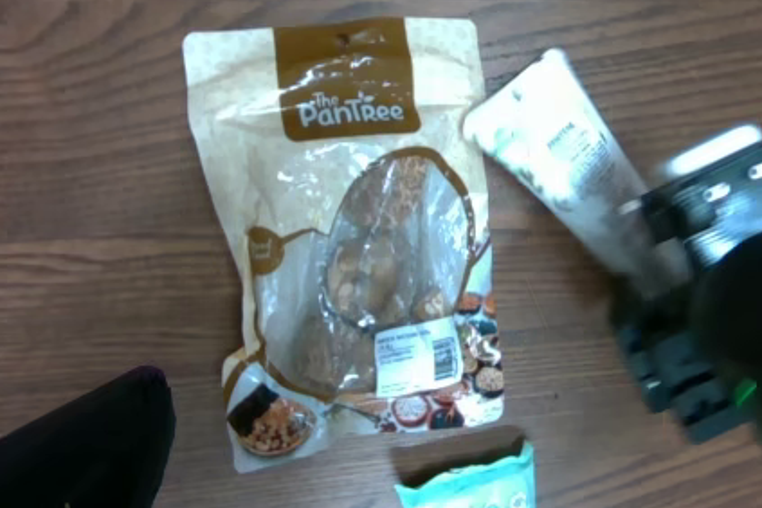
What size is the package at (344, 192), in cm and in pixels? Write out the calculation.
Real size ≈ 21.7 cm
Edge pixels: (330, 25), (365, 432)
Apparent size = √((365 - 330)² + (432 - 25)²) = 409 px
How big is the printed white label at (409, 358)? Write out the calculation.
Real size ≈ 4.6 cm
Edge pixels: (377, 365), (460, 349)
Apparent size = √((460 - 377)² + (365 - 349)²) = 85 px
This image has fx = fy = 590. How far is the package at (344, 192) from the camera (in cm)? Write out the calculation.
Distance = focal length × real size / apparent size = 590 × 21.7 / 409 = 31.3 cm
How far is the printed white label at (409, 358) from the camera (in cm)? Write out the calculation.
Distance = focal length × real size / apparent size = 590 × 4.6 / 85 = 31.9 cm
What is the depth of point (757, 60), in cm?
37.6
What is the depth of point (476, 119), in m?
0.327
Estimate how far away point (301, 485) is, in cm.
32.9
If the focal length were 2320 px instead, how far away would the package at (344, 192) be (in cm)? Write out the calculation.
Distance = focal length × real size / apparent size = 2320 × 21.7 / 409 = 123.1 cm
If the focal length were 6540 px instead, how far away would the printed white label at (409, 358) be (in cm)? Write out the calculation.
Distance = focal length × real size / apparent size = 6540 × 4.6 / 85 = 353.9 cm
